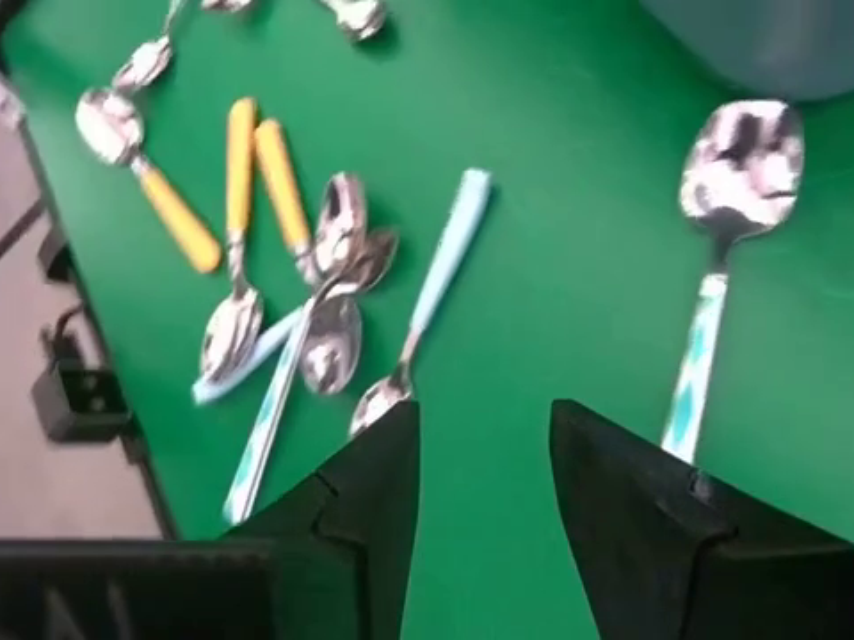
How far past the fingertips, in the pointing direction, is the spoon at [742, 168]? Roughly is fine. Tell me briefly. It's 6 inches.
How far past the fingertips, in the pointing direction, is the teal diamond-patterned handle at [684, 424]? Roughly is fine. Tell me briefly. It's 4 inches.
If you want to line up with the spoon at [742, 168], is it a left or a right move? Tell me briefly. I'd say right.
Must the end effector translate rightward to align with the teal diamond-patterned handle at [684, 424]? yes
